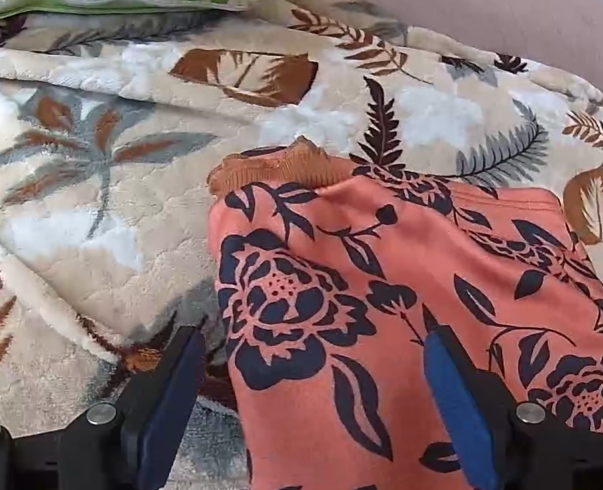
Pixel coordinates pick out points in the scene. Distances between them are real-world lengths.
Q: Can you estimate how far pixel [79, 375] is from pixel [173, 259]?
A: Close to 8.4 cm.
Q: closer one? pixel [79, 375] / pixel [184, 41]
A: Pixel [79, 375], I think.
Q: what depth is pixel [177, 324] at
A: Close to 19.9 cm.
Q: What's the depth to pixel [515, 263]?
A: That's 21.4 cm.
